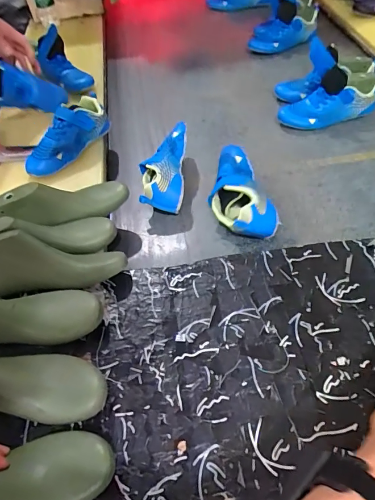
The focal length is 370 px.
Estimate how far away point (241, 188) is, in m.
0.642
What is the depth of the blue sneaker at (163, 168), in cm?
76.1
